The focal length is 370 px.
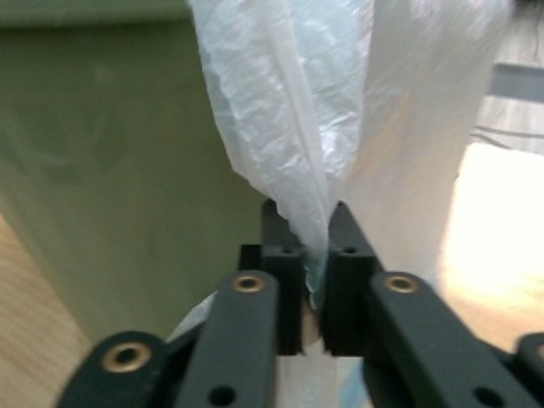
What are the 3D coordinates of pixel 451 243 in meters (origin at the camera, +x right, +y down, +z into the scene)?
(0.145, 0.032, 0.299)

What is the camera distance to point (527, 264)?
28.0 cm

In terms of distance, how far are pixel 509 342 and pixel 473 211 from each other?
139mm

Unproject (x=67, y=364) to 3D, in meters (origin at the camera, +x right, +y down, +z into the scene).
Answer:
(-0.121, 0.095, 0.216)

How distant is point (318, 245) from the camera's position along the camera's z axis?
0.090 meters

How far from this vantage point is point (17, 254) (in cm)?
29.4

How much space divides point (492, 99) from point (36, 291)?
259.0 cm

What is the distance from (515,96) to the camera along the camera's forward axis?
1580 millimetres

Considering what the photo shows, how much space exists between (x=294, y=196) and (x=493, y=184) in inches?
13.86

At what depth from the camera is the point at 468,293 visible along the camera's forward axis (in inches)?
10.14

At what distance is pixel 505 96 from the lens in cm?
159.9

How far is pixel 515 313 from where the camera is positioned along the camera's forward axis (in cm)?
24.3

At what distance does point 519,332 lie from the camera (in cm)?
23.1
